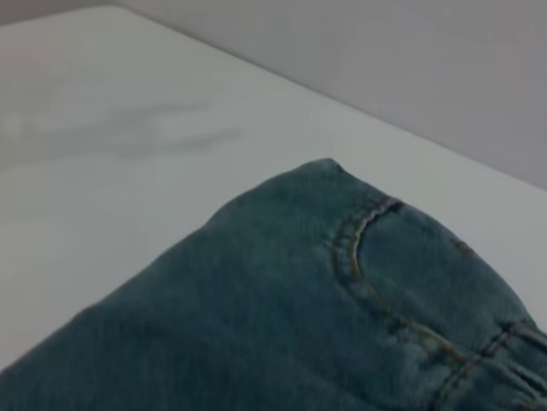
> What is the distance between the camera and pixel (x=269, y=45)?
Approximately 25.5 inches.
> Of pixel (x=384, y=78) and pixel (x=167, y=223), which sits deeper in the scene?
Pixel (x=384, y=78).
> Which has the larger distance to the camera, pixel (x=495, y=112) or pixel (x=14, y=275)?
Pixel (x=495, y=112).
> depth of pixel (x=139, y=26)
Approximately 30.6 inches.
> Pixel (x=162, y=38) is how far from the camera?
Approximately 29.2 inches.
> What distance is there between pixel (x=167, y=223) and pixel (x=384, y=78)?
Approximately 8.0 inches.
